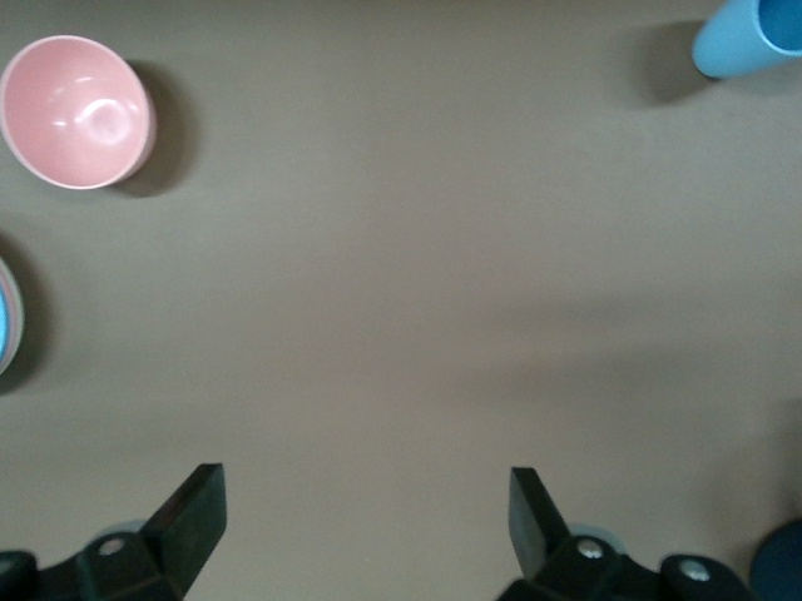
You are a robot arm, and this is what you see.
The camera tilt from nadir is 9 degrees.
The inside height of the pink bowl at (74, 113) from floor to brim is 4.2 centimeters.
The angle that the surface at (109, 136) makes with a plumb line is 87 degrees.
